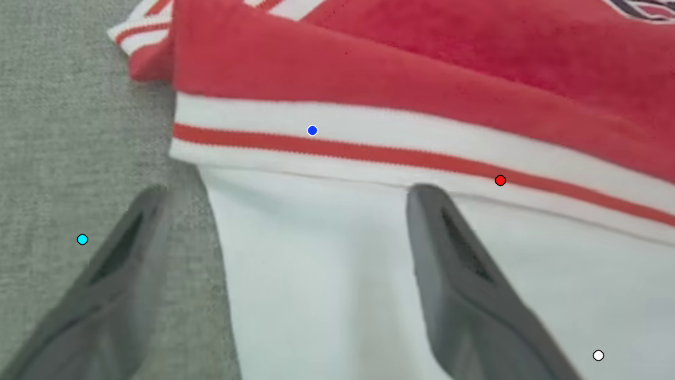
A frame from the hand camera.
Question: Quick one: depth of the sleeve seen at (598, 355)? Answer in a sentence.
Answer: The depth of the sleeve seen at (598, 355) is 126 mm.

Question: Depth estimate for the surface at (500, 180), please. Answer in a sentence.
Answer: The z-distance from the camera to the surface at (500, 180) is 143 mm.

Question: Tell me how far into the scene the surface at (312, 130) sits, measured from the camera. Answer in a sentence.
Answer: Measured from the camera, the surface at (312, 130) is 141 mm away.

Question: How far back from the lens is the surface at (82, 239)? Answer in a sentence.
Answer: The camera sees the surface at (82, 239) at a depth of 121 mm.

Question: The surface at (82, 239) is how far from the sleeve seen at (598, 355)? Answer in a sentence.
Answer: The segment joining the sleeve seen at (598, 355) and the surface at (82, 239) has a length of 112 mm.

